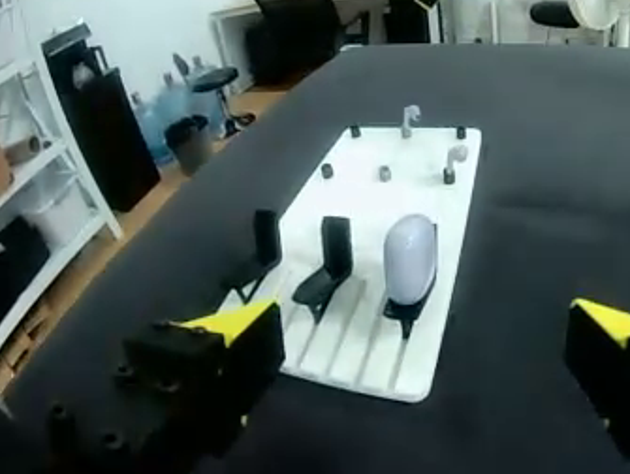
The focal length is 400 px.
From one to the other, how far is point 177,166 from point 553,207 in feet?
7.52

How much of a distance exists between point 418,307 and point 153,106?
7.913 ft

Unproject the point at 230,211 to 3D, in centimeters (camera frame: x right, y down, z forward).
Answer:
(-8.6, -2.3, 39.6)

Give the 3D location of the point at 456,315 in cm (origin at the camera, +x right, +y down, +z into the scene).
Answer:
(8.6, 5.2, 23.8)

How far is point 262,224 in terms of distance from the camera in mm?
301

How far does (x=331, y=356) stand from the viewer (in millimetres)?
236

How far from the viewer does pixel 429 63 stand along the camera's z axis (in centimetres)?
59.4

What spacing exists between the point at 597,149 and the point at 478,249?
0.615 feet

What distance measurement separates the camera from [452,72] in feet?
1.77

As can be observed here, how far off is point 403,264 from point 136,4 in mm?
2549

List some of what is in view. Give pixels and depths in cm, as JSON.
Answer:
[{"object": "case", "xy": [407, 258], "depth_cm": 21.0}]

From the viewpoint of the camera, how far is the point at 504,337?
0.21m

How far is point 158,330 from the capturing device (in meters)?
0.10

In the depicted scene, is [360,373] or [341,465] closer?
[341,465]

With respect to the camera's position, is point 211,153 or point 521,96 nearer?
point 521,96

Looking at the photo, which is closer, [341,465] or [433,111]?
[341,465]

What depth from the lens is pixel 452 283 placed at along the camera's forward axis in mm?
254

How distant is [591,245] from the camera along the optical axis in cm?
23.7
